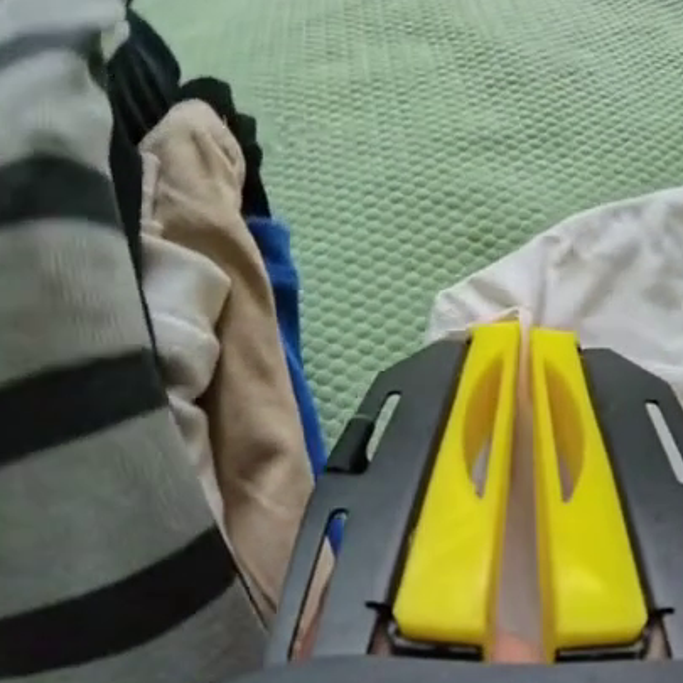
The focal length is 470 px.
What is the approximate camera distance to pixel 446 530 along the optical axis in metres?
0.074

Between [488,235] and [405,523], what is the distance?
0.547ft

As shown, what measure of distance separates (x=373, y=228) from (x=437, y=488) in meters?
0.166

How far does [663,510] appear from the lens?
0.206ft

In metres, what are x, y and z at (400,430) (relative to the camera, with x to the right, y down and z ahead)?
(0.011, 0.017, 0.092)

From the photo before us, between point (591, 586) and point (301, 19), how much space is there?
372 mm

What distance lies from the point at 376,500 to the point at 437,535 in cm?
1.3

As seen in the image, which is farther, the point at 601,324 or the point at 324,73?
the point at 324,73

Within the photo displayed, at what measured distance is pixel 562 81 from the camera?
0.240 meters

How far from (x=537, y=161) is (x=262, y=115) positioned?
0.161 metres

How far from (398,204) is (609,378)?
15.9 cm

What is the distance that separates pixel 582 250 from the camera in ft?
0.627

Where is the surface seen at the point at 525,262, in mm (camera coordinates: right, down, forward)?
(77, -35, 190)

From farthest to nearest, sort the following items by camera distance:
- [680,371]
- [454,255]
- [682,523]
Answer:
[454,255]
[680,371]
[682,523]

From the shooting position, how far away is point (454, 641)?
6.0 centimetres

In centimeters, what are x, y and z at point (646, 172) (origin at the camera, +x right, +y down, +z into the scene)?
(15.6, -9.5, 20.6)

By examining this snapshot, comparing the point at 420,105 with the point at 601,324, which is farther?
the point at 420,105

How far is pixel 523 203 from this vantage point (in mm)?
213

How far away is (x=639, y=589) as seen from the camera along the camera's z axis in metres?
0.055

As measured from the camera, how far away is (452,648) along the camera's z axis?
6.0cm

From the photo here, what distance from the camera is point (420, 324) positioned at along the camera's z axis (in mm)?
204

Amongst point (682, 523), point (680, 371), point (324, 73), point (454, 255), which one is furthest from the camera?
point (324, 73)

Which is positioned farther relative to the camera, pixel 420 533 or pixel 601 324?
pixel 601 324
